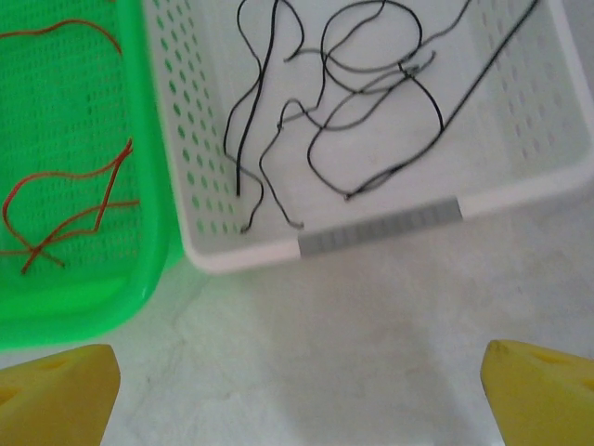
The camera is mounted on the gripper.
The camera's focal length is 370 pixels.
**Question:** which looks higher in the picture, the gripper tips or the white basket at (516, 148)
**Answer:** The white basket at (516, 148).

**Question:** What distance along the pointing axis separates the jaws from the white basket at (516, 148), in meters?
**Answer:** 0.155 meters.

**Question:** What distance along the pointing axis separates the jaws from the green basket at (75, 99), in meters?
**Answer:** 0.270 meters.

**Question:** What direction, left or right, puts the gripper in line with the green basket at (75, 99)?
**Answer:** Left.

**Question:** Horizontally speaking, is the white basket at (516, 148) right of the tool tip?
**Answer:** Yes.

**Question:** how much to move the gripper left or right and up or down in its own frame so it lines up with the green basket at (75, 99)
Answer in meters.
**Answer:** Left: 0.197 meters / up: 0.030 meters.

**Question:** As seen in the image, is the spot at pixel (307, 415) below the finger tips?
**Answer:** Yes.

